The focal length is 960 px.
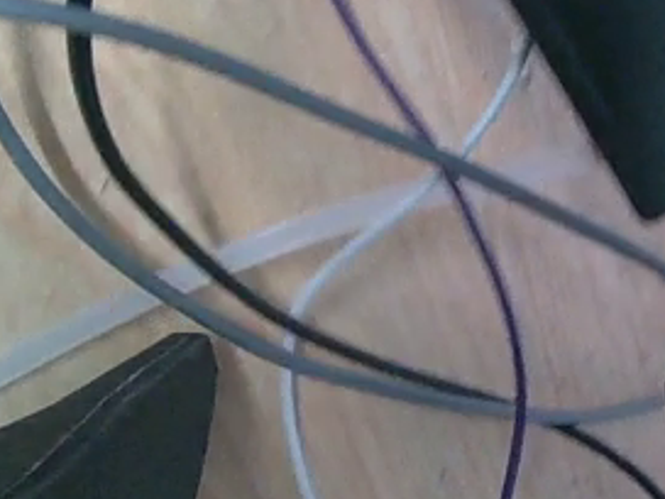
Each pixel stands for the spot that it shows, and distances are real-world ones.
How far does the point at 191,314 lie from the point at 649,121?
8.0 centimetres

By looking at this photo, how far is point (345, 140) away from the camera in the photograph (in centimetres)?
17.7

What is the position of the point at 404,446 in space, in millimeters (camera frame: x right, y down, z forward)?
(13, 36, 174)

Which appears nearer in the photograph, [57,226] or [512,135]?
[57,226]

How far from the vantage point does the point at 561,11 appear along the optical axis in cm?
12.3

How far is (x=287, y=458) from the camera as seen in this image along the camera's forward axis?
0.17 meters

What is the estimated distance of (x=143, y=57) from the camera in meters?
0.17

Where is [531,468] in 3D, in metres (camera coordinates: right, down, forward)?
(0.039, 0.042, 0.183)

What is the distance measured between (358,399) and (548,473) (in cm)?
4.3

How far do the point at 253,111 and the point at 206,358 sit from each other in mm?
46

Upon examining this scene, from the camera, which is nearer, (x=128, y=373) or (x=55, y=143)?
(x=128, y=373)

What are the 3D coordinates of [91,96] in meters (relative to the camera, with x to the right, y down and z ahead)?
(-0.038, -0.025, 0.162)

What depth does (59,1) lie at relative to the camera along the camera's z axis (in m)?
0.16

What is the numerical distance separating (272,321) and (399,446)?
32mm

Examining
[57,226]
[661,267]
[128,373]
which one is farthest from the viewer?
[661,267]

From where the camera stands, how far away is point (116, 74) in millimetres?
164

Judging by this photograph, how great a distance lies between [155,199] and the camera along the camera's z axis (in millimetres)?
164

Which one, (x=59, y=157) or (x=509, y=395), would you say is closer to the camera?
(x=59, y=157)

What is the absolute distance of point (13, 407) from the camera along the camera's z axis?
15.2cm

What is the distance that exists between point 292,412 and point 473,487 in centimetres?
3.8

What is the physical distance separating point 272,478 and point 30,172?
0.206 feet

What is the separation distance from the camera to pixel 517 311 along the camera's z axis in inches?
7.31

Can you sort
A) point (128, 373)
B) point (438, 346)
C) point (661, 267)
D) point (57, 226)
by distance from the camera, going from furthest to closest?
point (661, 267)
point (438, 346)
point (57, 226)
point (128, 373)
